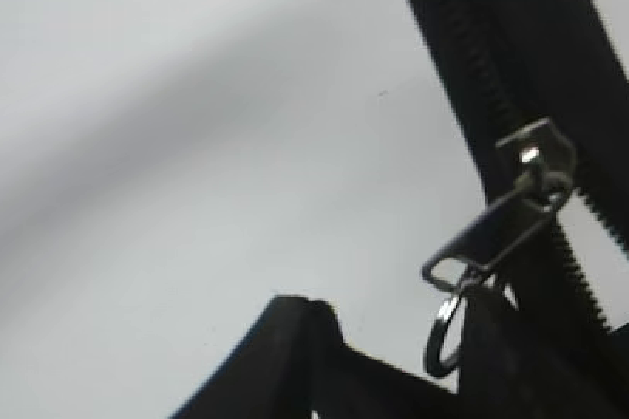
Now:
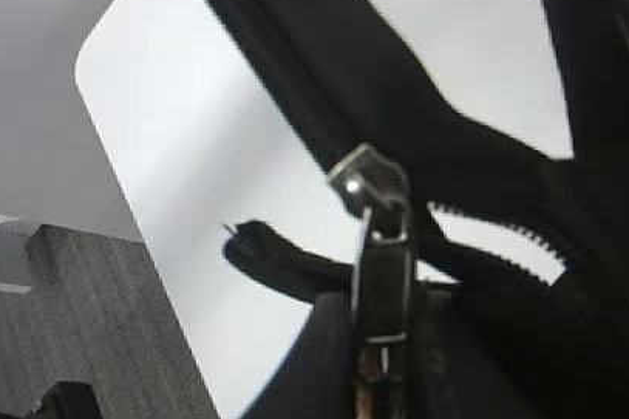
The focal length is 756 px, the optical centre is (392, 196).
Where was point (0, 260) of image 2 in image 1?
out of view
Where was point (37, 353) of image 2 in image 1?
out of view
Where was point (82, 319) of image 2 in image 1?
out of view
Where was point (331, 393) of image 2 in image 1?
on the gripper
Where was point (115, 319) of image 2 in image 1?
out of view
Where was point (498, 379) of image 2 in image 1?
on the gripper
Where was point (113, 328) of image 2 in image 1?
out of view
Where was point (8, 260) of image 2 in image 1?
out of view
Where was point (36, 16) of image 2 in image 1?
out of view
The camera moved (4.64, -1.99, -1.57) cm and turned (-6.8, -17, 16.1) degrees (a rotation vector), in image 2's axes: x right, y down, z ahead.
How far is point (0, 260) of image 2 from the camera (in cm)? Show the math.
Same point in image 1: out of view, so can't triangulate
Depth: about 197.7 cm
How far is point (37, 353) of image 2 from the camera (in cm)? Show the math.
Same point in image 1: out of view, so can't triangulate
Depth: about 189.2 cm
